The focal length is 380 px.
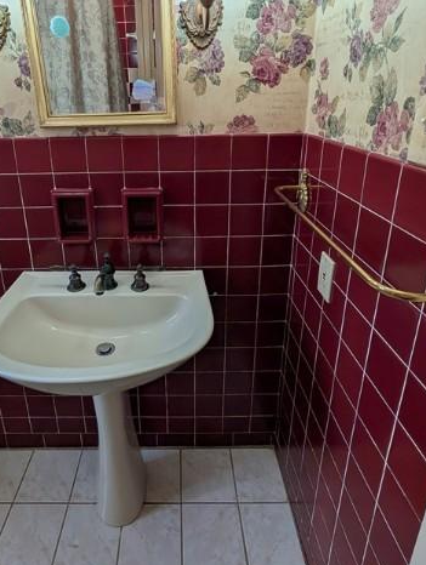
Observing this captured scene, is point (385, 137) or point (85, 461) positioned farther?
point (85, 461)

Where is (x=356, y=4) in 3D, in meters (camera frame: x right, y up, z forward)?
(0.32, 0.62, 0.78)

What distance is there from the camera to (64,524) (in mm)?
1451

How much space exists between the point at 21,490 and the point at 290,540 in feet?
3.24

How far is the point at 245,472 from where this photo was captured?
1678mm

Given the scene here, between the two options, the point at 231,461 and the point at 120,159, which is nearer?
the point at 120,159

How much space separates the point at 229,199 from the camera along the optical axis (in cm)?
119

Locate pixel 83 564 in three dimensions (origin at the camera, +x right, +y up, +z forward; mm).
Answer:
(-431, -877, 1354)

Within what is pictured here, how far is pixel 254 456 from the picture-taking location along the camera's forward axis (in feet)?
5.70

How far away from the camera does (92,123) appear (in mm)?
1030

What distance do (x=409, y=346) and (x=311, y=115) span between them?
0.68 m

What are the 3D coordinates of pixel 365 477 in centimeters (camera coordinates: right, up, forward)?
(32, -40, 96)

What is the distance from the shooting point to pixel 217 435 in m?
1.72

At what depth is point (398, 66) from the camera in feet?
2.20

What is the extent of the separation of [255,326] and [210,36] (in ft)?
3.22

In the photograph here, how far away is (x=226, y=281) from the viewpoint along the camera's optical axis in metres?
1.34

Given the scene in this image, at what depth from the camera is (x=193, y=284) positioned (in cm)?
126

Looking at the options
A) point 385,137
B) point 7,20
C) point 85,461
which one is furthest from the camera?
point 85,461

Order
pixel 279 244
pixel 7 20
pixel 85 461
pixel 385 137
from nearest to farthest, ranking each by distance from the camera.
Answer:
pixel 385 137
pixel 7 20
pixel 279 244
pixel 85 461

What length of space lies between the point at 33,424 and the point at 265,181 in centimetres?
134

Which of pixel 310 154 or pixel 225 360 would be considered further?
pixel 225 360

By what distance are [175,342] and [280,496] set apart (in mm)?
853

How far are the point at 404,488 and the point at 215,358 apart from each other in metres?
0.77
